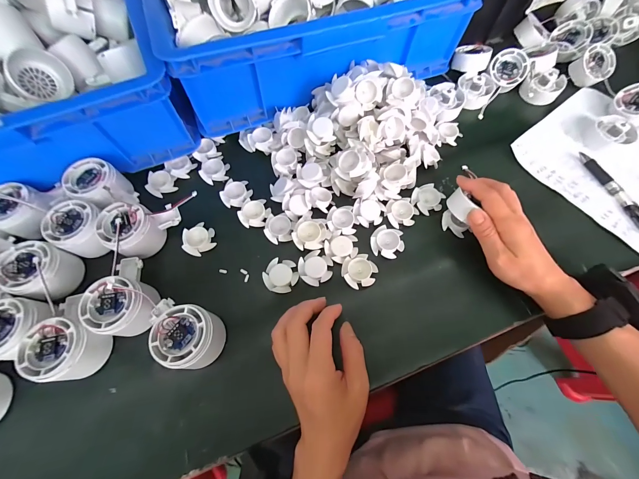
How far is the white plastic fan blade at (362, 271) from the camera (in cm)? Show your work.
Edges: (341, 271), (378, 271)
Real span ≈ 4.4 cm
Span in pixels = 378 − 341 = 37 px
Focal length ≈ 280 px
Depth = focal length × real span ÷ span in pixels = 280 × 4.4 ÷ 37 = 33.3 cm
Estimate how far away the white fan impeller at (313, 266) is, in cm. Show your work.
Edges: (315, 250), (315, 286)
Real span ≈ 4.4 cm
Span in pixels = 286 − 250 = 36 px
Depth = focal length × real span ÷ span in pixels = 280 × 4.4 ÷ 36 = 34.2 cm
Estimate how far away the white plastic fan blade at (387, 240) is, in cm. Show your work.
Edges: (370, 244), (404, 244)
Real span ≈ 4.3 cm
Span in pixels = 404 − 370 = 34 px
Depth = focal length × real span ÷ span in pixels = 280 × 4.3 ÷ 34 = 35.4 cm
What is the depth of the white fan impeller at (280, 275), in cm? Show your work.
Edges: (262, 276), (299, 276)
Real span ≈ 4.5 cm
Span in pixels = 299 − 262 = 37 px
Depth = focal length × real span ÷ span in pixels = 280 × 4.5 ÷ 37 = 34.1 cm
